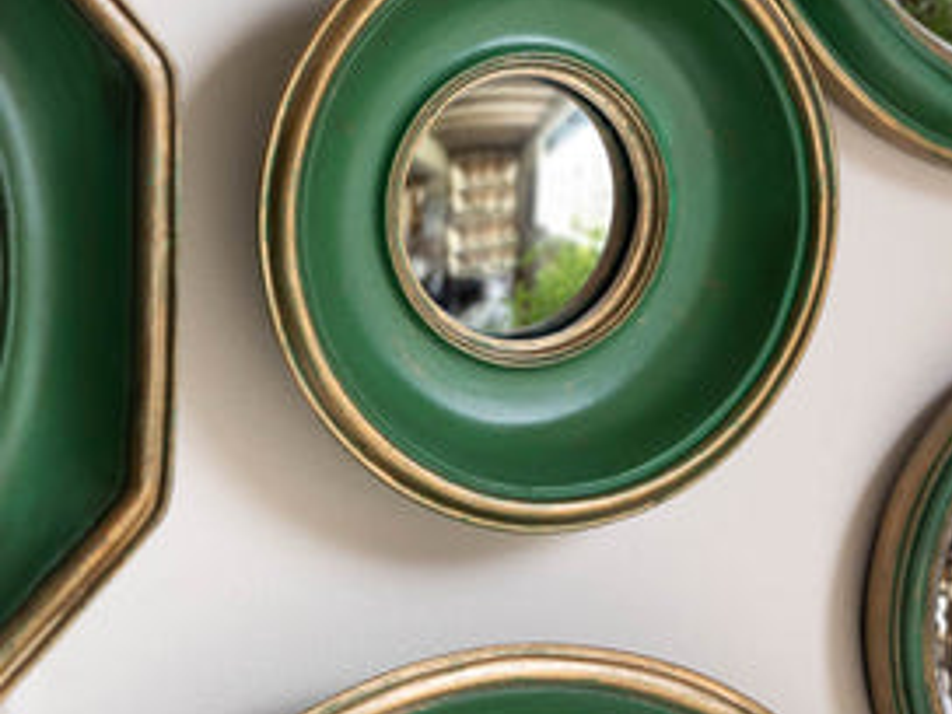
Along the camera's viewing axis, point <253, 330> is one hundred five centimetres out.
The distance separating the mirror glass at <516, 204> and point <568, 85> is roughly five centimetres.
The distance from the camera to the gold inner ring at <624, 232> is one hundred nine centimetres.
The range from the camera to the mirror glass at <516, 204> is one hundred six centimetres.
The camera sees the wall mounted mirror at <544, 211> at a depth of one hundred seven centimetres.
